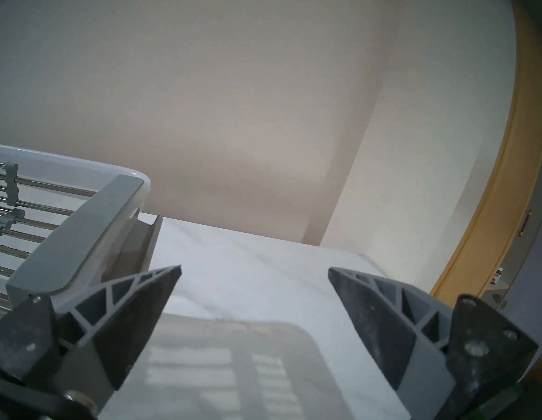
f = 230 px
the camera and the spot at x=434, y=20 more than 58 inches apart?
No
How far away from the viewer does the spot at x=353, y=25 sit? [inches] Round it.
33 inches
Which is nearest the camera out of the spot at x=215, y=414 and the spot at x=403, y=44?
The spot at x=215, y=414
does the camera sit more than 63 inches from the spot at x=188, y=191
No
Out of the spot at x=112, y=343 and the spot at x=338, y=411, which is closer in?
The spot at x=112, y=343
Give the 3D distance separating the spot at x=338, y=411 and the spot at x=434, y=20. [inches] Round it.
48 inches
